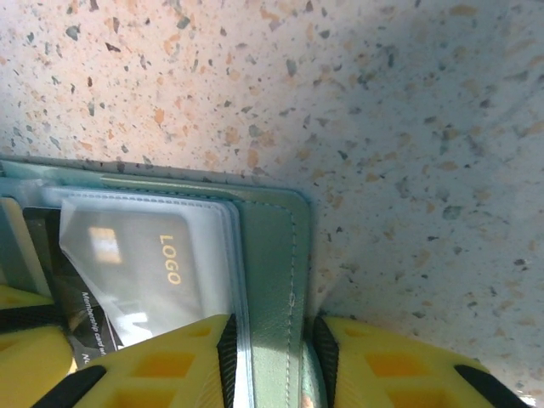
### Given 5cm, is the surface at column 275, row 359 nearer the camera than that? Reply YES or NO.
NO

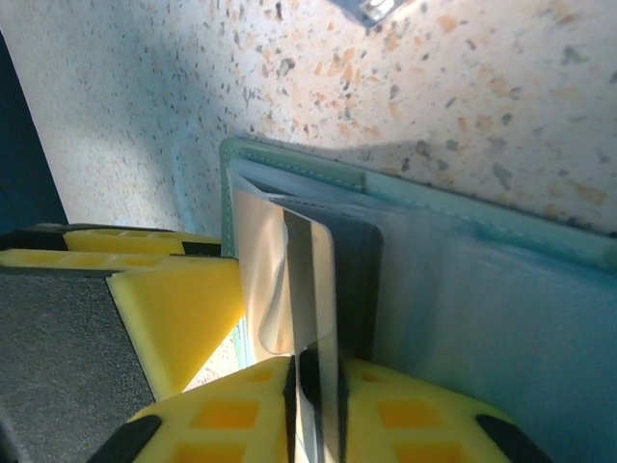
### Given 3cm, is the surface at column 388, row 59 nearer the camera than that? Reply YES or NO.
NO

